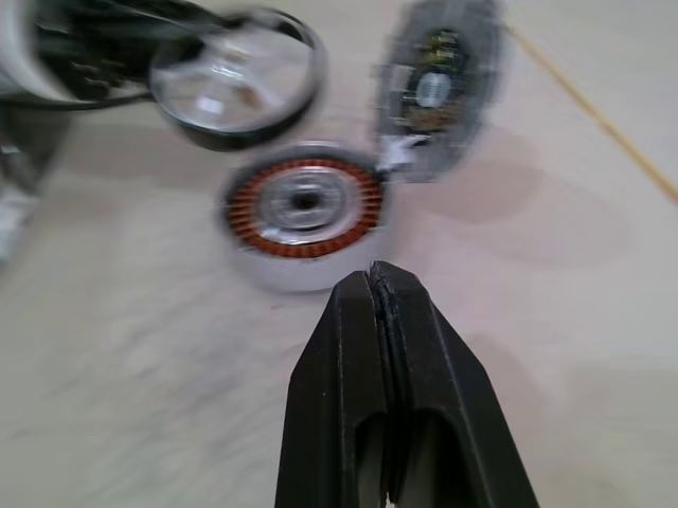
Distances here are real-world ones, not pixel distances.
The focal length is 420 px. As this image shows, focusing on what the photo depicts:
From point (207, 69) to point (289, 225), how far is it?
0.087m

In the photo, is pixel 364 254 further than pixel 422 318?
Yes

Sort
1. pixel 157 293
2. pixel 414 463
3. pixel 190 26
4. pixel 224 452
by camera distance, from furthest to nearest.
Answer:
pixel 157 293, pixel 190 26, pixel 224 452, pixel 414 463

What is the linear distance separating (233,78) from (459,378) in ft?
0.615

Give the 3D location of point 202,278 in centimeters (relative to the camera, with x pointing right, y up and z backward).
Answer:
(-7.1, -1.3, -22.5)

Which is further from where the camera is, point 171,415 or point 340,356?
point 171,415

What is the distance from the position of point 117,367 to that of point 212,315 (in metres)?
0.049

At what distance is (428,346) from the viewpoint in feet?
0.217

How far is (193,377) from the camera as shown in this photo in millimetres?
188

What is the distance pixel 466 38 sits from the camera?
177 millimetres

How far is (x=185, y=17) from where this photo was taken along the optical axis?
0.197 metres

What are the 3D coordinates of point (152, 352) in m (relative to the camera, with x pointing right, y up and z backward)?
(-0.087, -0.047, -0.198)

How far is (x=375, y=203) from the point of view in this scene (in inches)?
8.38

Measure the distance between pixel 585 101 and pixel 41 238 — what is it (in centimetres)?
38.1

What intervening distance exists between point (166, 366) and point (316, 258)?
3.37 inches

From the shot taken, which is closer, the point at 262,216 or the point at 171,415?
the point at 171,415

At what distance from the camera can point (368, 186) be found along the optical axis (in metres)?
0.222

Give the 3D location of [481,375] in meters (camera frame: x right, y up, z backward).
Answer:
(0.023, -0.019, -0.066)

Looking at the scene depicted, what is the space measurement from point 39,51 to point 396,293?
23.8 centimetres

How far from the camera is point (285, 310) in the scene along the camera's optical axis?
207mm

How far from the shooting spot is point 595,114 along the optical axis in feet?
0.937

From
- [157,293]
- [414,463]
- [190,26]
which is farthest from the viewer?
[157,293]

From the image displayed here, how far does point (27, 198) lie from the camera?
28.0 cm
